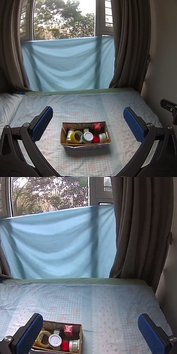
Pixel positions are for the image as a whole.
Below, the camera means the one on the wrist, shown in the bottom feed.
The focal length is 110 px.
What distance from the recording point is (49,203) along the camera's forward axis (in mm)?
924

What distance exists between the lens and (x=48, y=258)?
1.139m

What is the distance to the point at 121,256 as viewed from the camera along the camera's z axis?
35.21 inches

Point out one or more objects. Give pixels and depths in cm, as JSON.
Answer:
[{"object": "small pale roll", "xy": [74, 344], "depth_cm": 44.0}, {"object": "red cap", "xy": [64, 346], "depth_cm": 45.2}, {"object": "white-lidded green jar", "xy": [54, 340], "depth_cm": 44.5}, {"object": "small open cardboard box", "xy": [81, 331], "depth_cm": 48.6}, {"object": "yellow tape roll", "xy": [43, 337], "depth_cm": 51.3}, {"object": "red carton", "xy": [69, 329], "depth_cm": 48.4}]

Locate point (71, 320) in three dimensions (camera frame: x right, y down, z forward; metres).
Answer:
(-0.110, 0.337, 0.632)

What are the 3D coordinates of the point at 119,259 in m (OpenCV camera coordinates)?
(0.260, -0.050, 0.921)

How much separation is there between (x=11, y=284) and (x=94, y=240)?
94.8cm

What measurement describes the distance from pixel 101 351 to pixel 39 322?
54.0 cm

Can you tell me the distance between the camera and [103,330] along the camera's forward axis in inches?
22.30

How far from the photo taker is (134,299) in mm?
754

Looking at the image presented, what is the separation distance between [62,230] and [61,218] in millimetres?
118

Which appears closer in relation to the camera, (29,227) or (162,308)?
(162,308)

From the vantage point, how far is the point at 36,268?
120.3 centimetres

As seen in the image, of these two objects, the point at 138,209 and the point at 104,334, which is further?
the point at 138,209

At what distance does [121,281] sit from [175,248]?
55.6cm

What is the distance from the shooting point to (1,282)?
966 mm

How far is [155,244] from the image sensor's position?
83.1 cm

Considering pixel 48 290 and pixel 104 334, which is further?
pixel 48 290
